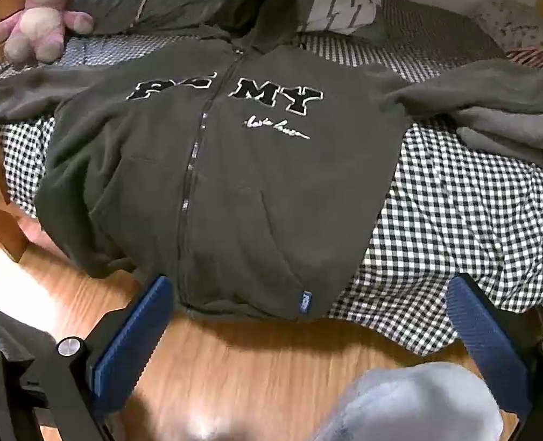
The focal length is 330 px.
the spot at (200,248) depth estimate (millimetres):
387
the spot at (359,212) depth estimate (millimetres):
381
the spot at (525,75) depth estimate (millimetres):
413
the spot at (316,75) depth estimate (millimetres):
507
the spot at (209,207) depth estimate (millimetres):
379
the spot at (131,83) depth estimate (millimetres):
481
the spot at (465,36) distance from viewpoint (millimetres):
896
the spot at (359,212) to the spot at (465,36) straight line (millimetres):
1010
